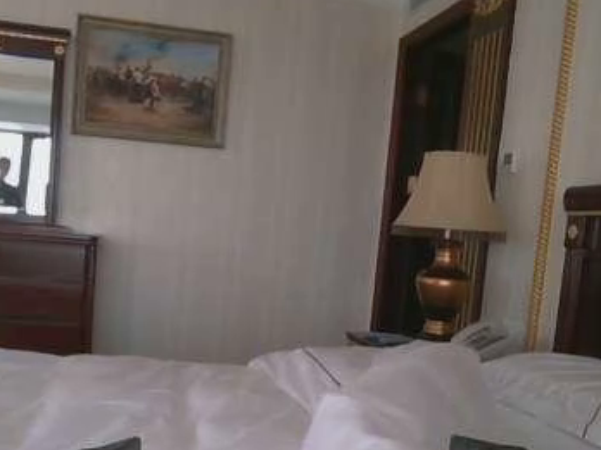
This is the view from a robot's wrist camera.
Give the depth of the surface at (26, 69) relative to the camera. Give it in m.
3.390 meters

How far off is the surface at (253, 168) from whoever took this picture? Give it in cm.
374.1 centimeters

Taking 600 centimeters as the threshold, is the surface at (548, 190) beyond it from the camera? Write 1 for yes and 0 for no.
0

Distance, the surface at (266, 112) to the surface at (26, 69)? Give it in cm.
124.3 centimeters

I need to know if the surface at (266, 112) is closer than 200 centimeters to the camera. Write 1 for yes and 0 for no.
0

